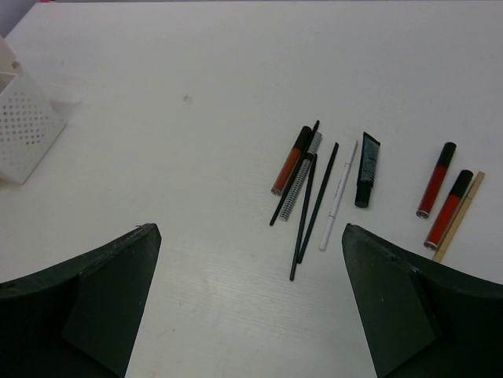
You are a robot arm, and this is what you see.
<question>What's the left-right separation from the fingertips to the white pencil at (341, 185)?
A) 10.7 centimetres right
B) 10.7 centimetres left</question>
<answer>A</answer>
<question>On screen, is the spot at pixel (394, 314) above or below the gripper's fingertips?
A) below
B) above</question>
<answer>A</answer>
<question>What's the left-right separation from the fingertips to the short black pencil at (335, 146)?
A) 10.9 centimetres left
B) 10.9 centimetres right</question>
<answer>B</answer>
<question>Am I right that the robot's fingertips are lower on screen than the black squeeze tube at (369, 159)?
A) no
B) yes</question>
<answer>B</answer>
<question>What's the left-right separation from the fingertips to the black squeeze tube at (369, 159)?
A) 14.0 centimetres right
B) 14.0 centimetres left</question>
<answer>A</answer>
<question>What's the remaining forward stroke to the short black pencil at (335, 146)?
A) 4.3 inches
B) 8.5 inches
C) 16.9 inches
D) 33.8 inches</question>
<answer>B</answer>
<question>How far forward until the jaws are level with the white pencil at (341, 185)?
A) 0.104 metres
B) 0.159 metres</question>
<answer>B</answer>
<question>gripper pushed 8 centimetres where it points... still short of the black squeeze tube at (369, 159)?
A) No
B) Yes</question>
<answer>B</answer>
